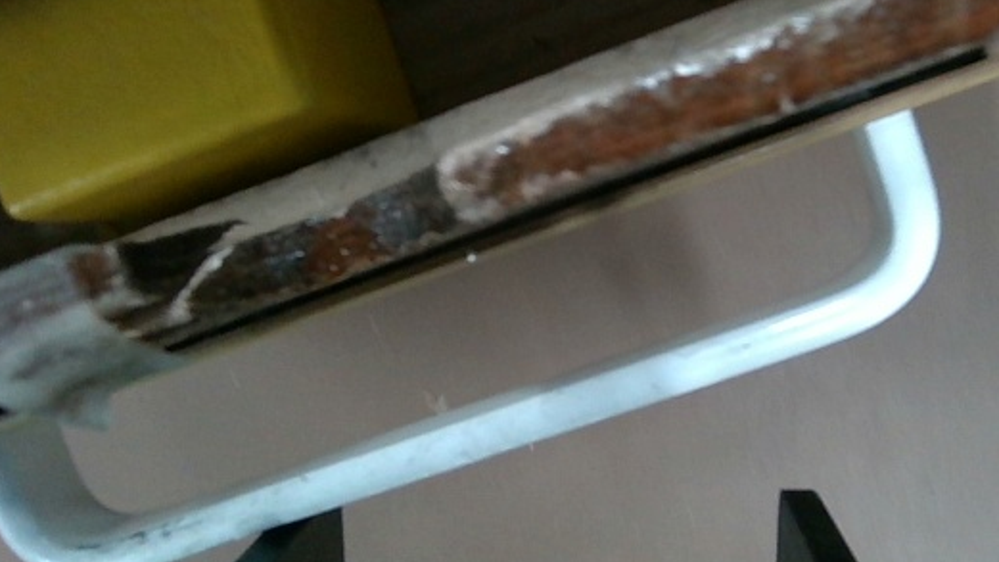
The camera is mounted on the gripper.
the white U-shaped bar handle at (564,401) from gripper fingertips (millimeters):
41
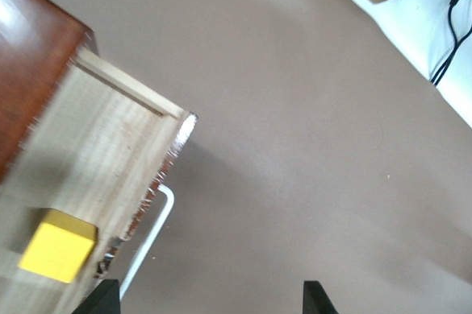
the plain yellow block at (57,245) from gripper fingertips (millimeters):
202
